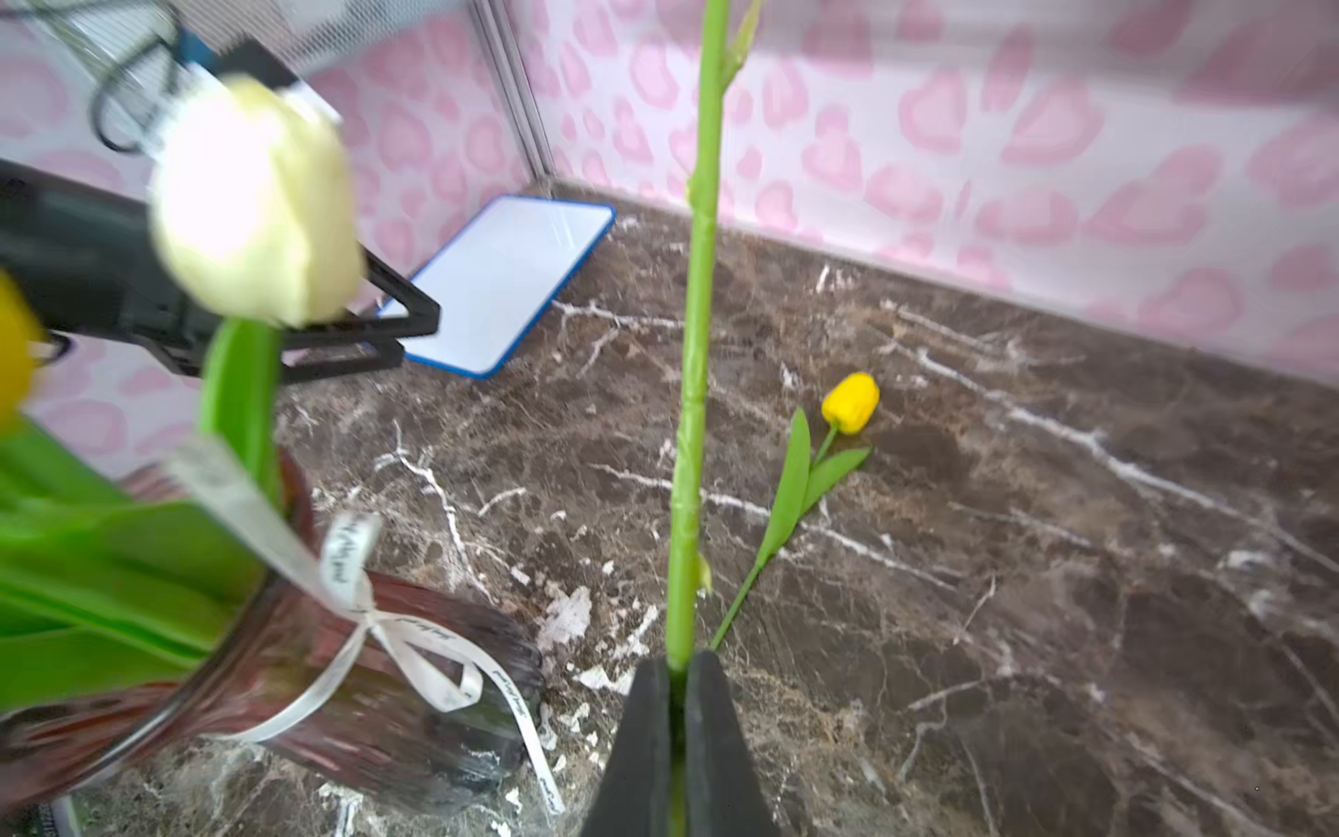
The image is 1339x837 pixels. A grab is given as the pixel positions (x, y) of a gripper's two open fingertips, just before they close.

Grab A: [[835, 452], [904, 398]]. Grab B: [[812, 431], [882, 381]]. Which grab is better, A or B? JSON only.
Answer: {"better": "B", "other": "slips"}

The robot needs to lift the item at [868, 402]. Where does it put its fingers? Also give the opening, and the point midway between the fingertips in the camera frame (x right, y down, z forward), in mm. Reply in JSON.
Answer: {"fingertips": [[826, 390], [881, 428]], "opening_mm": 53, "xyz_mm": [156, -9, 387]}

